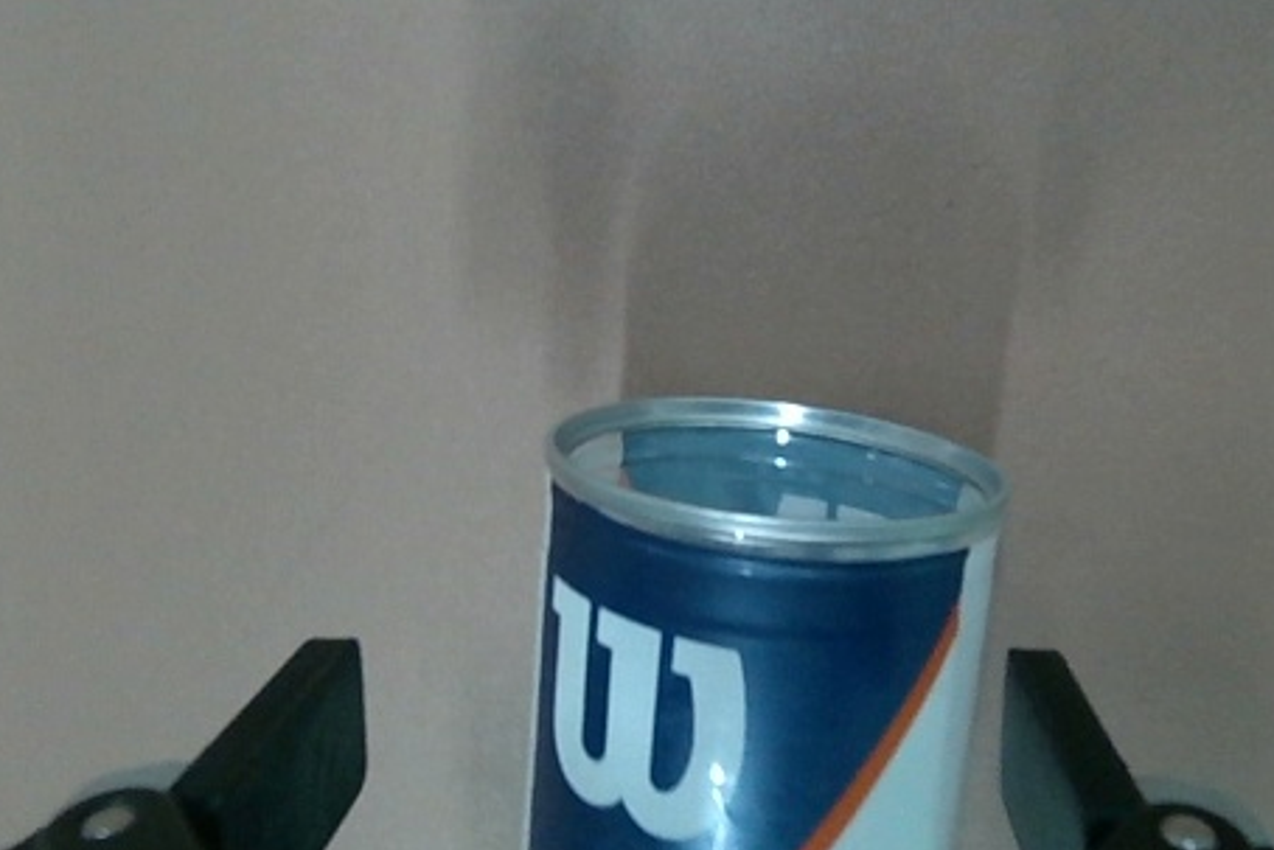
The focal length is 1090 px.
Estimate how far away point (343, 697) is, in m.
0.14
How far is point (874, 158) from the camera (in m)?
0.21
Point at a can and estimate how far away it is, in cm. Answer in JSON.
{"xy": [773, 568], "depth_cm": 14.5}
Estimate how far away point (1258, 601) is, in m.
0.22
